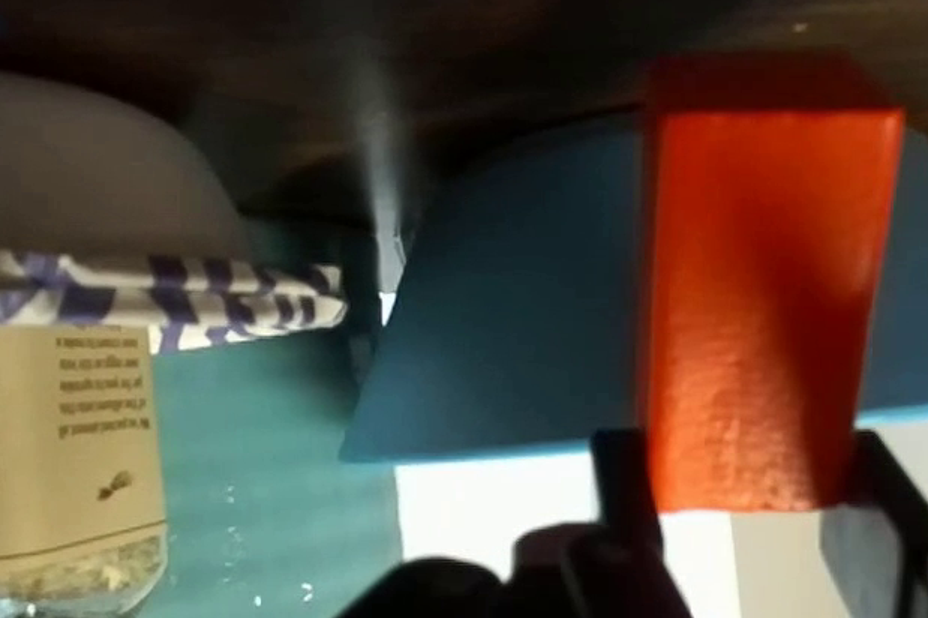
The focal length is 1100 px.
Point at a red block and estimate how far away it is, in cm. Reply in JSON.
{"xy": [772, 147], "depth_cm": 13.6}
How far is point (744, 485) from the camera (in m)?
0.154
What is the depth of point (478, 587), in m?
0.119
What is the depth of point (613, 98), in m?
0.211
